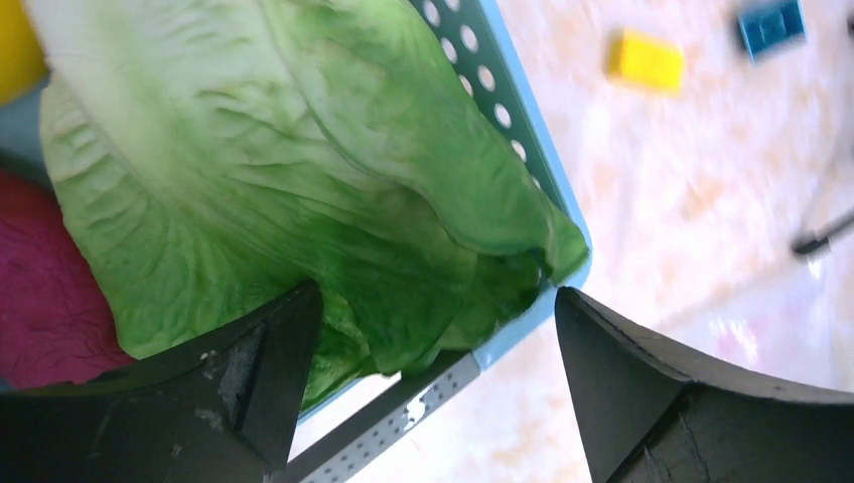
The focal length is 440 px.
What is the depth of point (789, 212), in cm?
35.4
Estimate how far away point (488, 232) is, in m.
0.141
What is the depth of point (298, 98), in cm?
13.0
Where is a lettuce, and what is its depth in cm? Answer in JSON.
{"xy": [277, 151], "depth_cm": 13.2}
